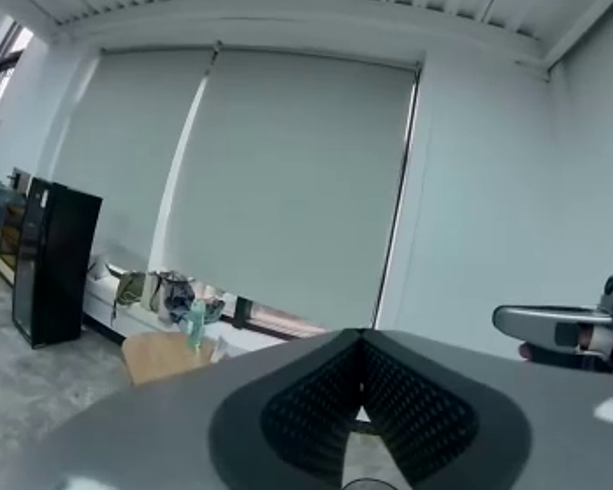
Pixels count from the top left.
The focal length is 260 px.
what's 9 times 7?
63
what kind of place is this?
it's an indoor room with tall windows covered by big roller shades.
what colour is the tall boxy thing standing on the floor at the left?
black
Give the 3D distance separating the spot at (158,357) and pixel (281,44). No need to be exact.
About 231 cm
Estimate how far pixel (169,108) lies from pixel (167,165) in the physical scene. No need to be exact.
About 54 cm
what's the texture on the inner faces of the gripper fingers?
a grid of small bumps or dimples
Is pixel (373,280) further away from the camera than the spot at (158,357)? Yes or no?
Yes
